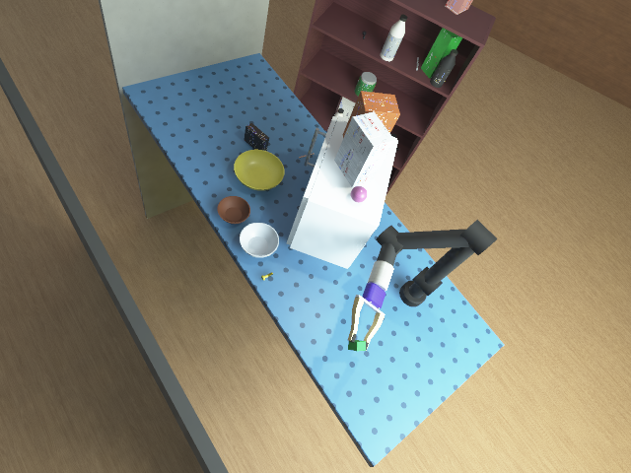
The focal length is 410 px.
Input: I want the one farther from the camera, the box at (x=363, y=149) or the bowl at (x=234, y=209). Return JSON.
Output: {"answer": "bowl"}
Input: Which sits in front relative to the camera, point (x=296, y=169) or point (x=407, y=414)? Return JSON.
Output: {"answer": "point (x=407, y=414)"}
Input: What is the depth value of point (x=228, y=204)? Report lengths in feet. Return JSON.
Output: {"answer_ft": 4.1}
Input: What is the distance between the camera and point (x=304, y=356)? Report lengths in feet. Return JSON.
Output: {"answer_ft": 3.6}
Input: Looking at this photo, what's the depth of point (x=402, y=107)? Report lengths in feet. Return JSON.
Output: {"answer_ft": 7.1}
